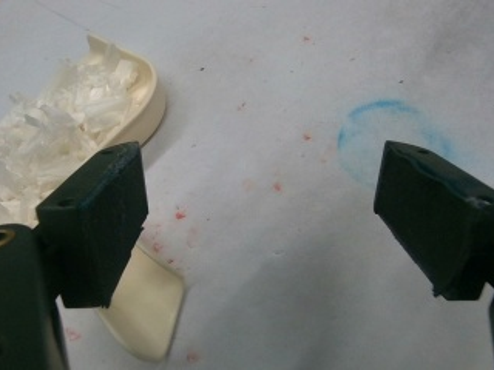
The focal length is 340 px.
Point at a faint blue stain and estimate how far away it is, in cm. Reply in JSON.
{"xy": [386, 119], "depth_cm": 15.4}
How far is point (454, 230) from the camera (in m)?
0.075
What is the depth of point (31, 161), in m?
0.157
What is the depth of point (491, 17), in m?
0.170
